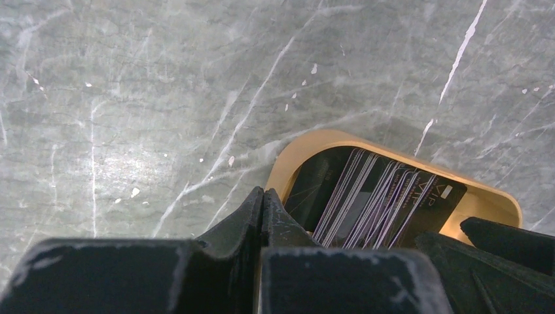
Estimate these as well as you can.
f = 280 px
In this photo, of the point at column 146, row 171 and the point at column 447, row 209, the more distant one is the point at column 447, row 209.
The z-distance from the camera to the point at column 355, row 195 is 8 inches.
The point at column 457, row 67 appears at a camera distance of 8 inches.
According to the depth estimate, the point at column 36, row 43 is 6 inches from the camera.
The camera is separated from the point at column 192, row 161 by 7 inches.
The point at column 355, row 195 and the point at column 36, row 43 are 8 inches apart.
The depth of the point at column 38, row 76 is 6 inches.
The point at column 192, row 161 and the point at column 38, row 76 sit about 4 inches from each other.
